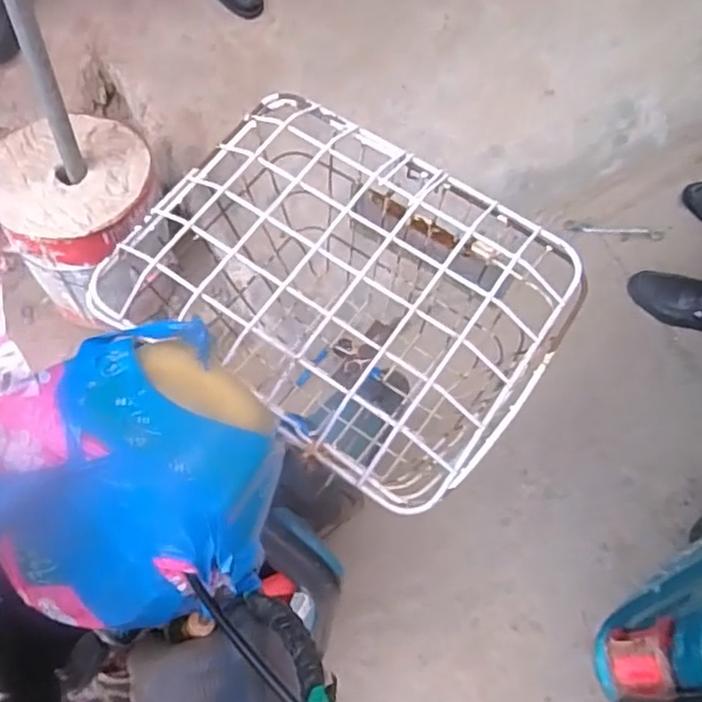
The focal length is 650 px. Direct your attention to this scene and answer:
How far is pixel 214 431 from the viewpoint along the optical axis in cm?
34.4

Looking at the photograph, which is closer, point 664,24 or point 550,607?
point 550,607

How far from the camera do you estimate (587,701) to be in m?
1.147

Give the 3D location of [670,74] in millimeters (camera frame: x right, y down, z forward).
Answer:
(832, -720, 1690)

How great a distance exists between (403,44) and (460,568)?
123.3 centimetres

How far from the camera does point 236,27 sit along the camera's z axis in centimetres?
161.3

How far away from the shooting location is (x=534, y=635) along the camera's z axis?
3.936 feet

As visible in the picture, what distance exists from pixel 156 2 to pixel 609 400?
4.665 ft

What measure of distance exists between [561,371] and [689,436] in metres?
0.283

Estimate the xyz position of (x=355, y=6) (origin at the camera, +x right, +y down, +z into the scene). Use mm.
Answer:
(10, -874, 1648)

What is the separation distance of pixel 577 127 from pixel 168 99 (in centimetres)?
101.0

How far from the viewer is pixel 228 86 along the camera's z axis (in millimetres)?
1580

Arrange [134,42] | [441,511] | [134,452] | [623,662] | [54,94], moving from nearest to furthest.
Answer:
1. [134,452]
2. [623,662]
3. [54,94]
4. [441,511]
5. [134,42]

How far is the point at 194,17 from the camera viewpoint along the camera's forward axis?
5.236 feet

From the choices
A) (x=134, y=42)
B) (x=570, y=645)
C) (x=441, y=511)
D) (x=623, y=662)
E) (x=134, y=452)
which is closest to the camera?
(x=134, y=452)

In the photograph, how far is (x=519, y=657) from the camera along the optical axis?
1.171 meters

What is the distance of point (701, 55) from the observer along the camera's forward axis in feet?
5.515

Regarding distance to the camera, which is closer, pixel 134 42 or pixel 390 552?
pixel 390 552

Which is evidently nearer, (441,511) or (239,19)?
(441,511)

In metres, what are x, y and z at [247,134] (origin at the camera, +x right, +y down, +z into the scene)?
(-0.097, -0.201, 0.604)

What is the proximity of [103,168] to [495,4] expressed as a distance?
1.122 meters

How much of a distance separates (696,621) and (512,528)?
2.310ft

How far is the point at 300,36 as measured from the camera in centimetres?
162.2
